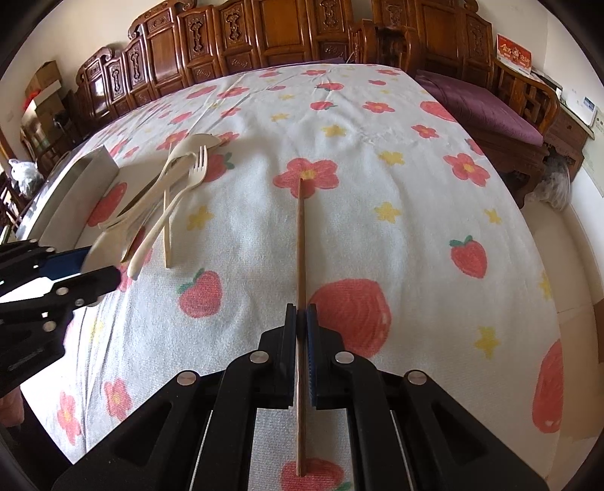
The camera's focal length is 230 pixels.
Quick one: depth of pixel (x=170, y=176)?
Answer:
Estimated at 20.7 centimetres.
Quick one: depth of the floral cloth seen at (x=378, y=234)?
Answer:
Estimated at 15.4 centimetres.
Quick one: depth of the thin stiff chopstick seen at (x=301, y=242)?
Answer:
Estimated at 15.5 centimetres.
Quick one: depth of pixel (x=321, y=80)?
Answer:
Estimated at 35.2 centimetres.
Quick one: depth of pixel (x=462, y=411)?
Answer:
Estimated at 4.6 centimetres.
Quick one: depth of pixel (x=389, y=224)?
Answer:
Estimated at 15.7 centimetres.
